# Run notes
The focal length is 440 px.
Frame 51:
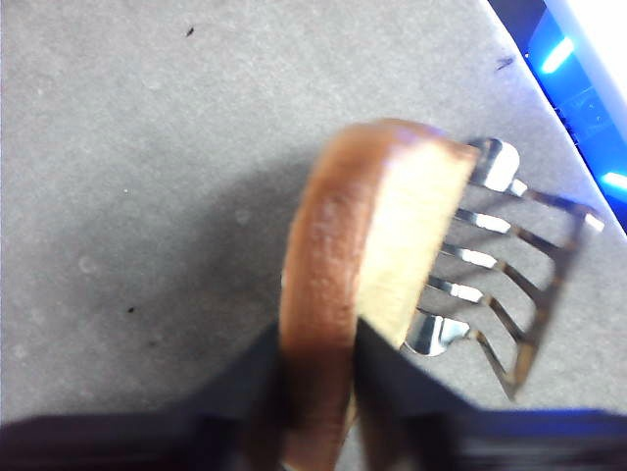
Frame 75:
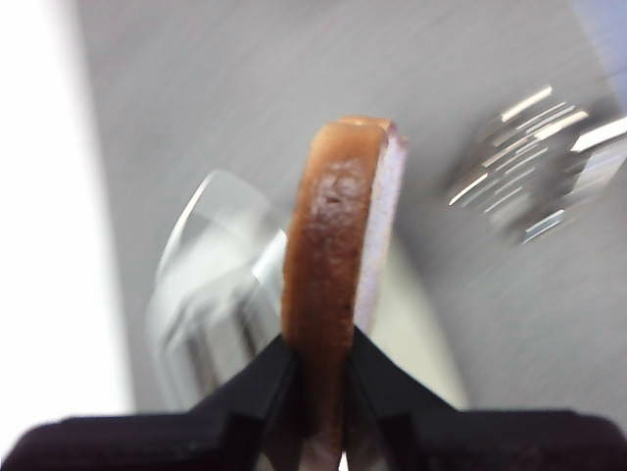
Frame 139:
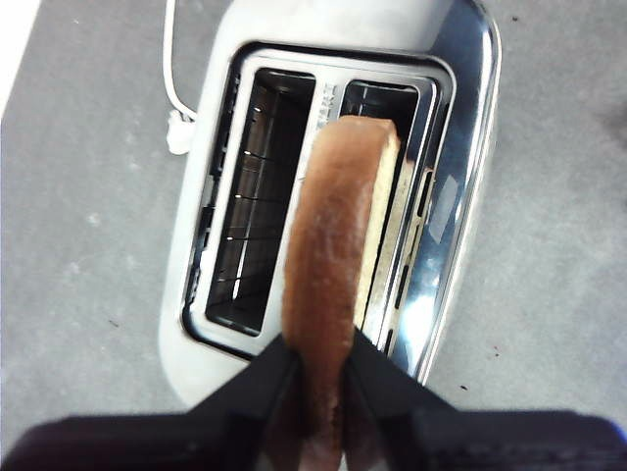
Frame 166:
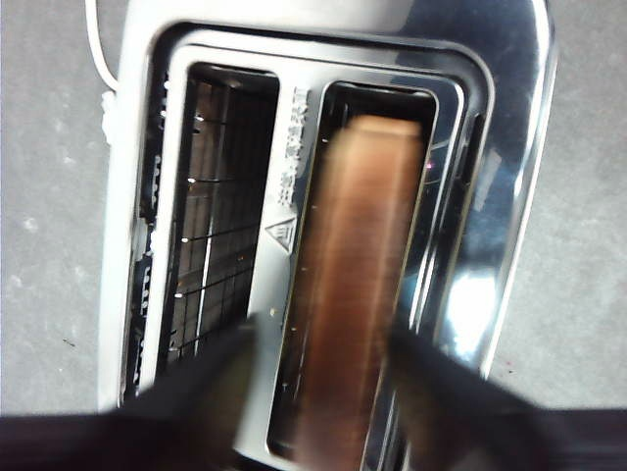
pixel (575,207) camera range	293 mm
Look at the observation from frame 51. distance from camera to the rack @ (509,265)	228 mm
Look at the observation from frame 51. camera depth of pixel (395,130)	118 mm
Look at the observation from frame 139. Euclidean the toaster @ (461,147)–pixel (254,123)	119 mm
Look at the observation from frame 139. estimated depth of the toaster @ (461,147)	200 mm
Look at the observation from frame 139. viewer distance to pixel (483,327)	370 mm
